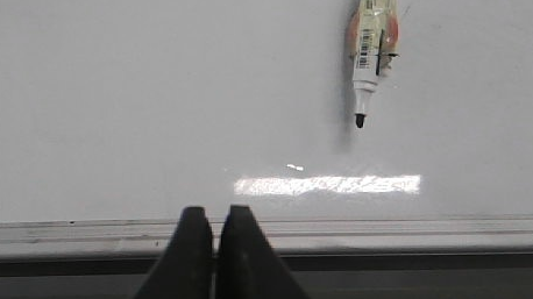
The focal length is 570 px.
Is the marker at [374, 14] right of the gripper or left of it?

right

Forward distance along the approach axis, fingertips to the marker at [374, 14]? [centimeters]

23.1 cm

